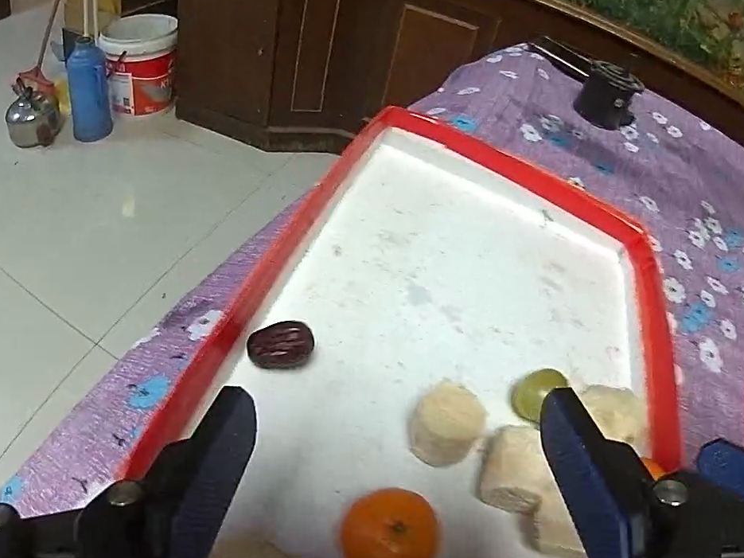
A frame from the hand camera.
Q: Is the lone date seen at (281, 345)'s width under 1 cm?
A: no
Q: From the camera, how far is the lone date seen at (281, 345), in centimetres?
A: 19.0 cm
Q: In this image, which is closer: the purple cloth seen at (706, 220) or the pale chunks seen at (448, 423)?
A: the pale chunks
Q: Measure how far the lone date seen at (281, 345) and the purple cloth seen at (706, 220) are from each other. In centimetres, please.
A: 42.3 cm
